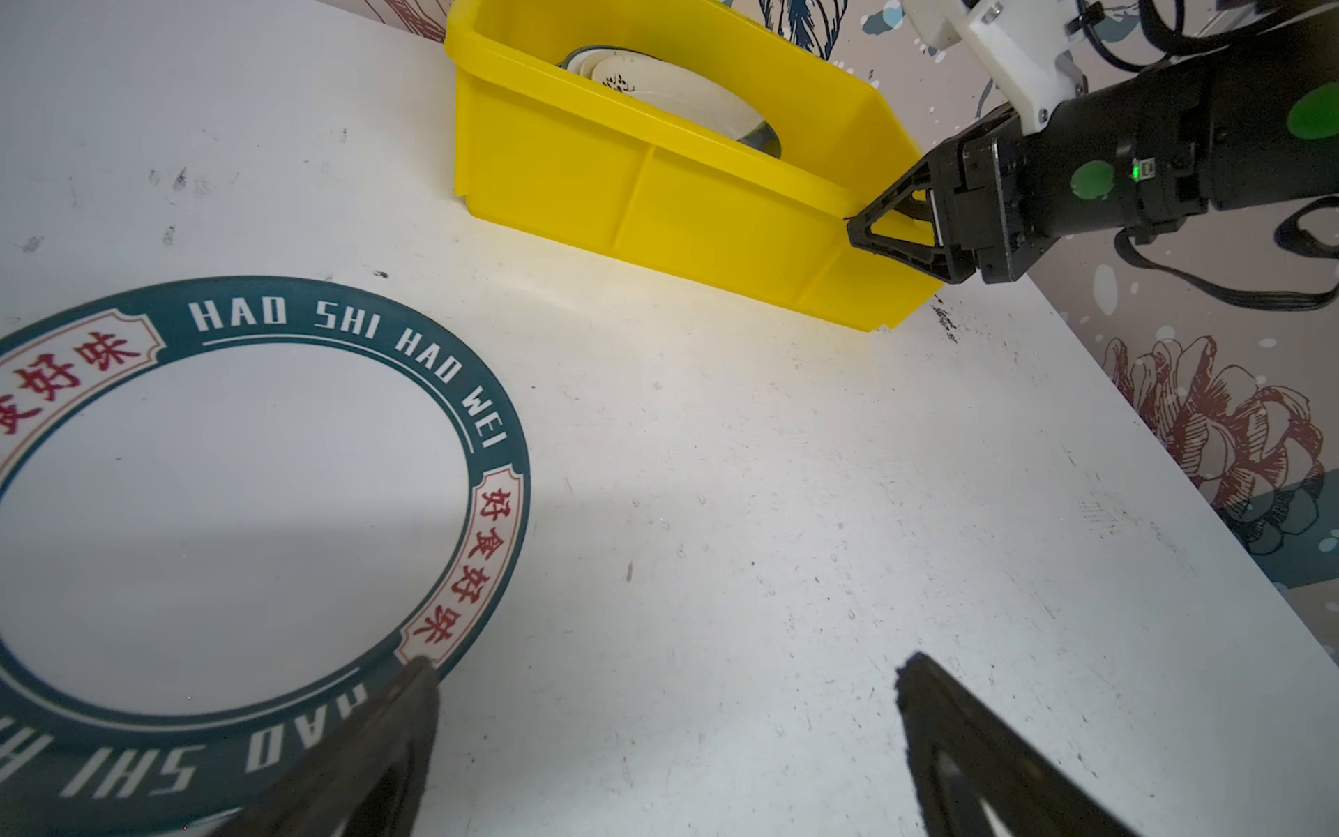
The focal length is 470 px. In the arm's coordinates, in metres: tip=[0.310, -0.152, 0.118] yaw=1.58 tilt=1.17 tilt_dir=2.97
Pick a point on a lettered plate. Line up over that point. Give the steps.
Lettered plate: pixel (217, 508)
Going straight down, the gripper lands at: (548, 738)
Offset right in the image ≈ -0.126 m
Offset up in the image ≈ 0.060 m
Image right, in the arm's axes = (cos(yaw), sin(yaw)) = (cos(1.58), sin(1.58)) = (-0.009, 1.000)
Image up, in the arm's axes = (-sin(yaw), cos(yaw)) = (-1.000, -0.009)
Move = offset right * image right + offset up * image up = -0.126 * (-0.009, 1.000) + 0.060 * (-1.000, -0.009) = (-0.059, -0.127) m
Target = tip + move = (0.310, -0.152) + (-0.059, -0.127) = (0.251, -0.279) m
Length of the move = sqrt((-0.059)^2 + (-0.127)^2) = 0.140 m
Lined up already (within 0.02 m)? 0.140 >= 0.02, so no
